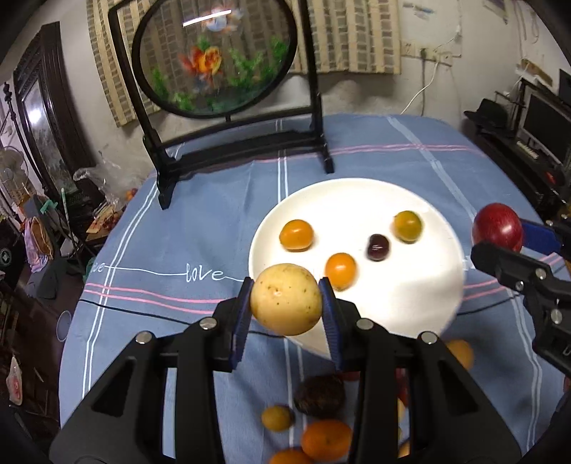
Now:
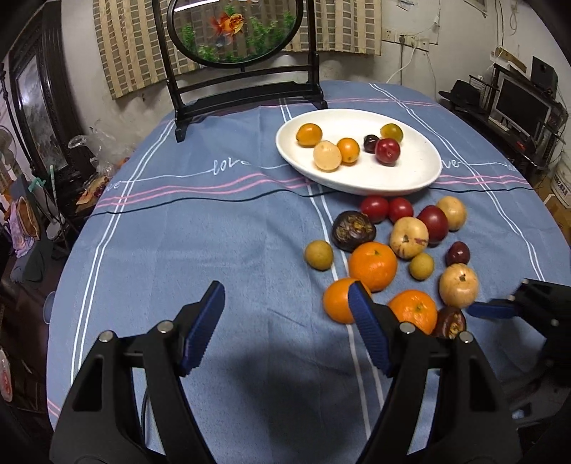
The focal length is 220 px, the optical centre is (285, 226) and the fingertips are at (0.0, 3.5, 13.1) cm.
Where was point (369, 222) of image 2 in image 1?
[339, 390]
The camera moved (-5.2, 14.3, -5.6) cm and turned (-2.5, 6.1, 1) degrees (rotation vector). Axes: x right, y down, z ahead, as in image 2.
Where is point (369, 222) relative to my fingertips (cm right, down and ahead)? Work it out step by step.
Same point in image 1: (339, 390)
Lens distortion: too large to triangulate
Depth: about 21.0 cm
Right of the camera: about 8.5 cm
Down from the camera: about -0.4 cm
Offset = (right, down, depth) - fingertips = (8.5, -0.4, 21.0) - (0.0, 3.5, 13.1) = (8.5, -3.9, 7.9) cm
Between the fingers? no
